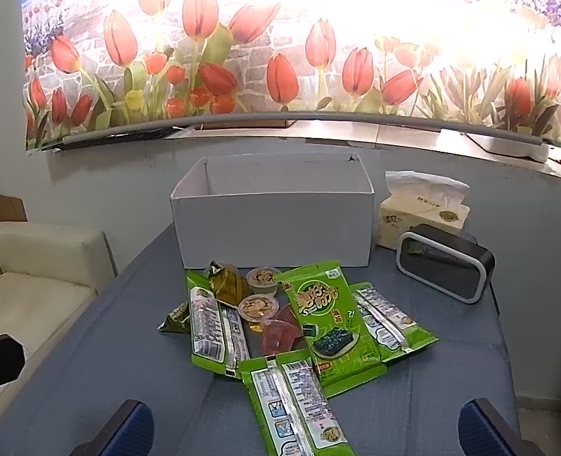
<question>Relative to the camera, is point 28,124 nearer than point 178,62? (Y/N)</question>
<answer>N</answer>
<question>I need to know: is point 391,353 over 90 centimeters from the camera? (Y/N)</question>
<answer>N</answer>
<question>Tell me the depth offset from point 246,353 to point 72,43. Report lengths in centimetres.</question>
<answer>32.6 centimeters, approximately.</answer>
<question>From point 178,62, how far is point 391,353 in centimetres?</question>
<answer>~67.8 centimeters</answer>
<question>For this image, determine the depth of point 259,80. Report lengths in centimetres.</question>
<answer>Roughly 69.2 centimeters from the viewpoint.</answer>
